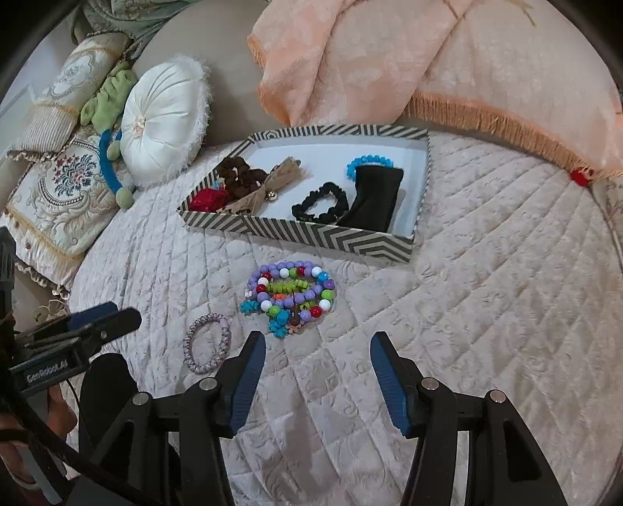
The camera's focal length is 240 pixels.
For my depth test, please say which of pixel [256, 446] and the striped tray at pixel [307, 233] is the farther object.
striped tray at pixel [307, 233]
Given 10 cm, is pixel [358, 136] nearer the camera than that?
no
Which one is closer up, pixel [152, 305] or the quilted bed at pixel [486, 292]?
quilted bed at pixel [486, 292]
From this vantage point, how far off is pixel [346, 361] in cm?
17.3
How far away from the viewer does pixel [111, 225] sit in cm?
51.4
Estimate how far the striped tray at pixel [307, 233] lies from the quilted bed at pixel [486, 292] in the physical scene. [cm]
17.7
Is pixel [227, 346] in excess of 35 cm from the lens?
no
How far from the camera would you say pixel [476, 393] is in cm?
13.1
